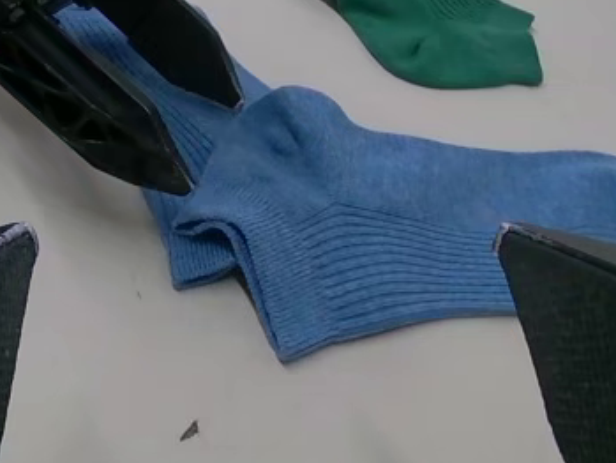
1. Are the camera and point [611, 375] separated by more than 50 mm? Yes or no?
yes
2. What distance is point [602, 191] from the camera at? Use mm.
Depth: 289 mm.
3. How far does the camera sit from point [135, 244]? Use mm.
225 mm from the camera.
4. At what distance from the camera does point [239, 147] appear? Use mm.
255 mm.
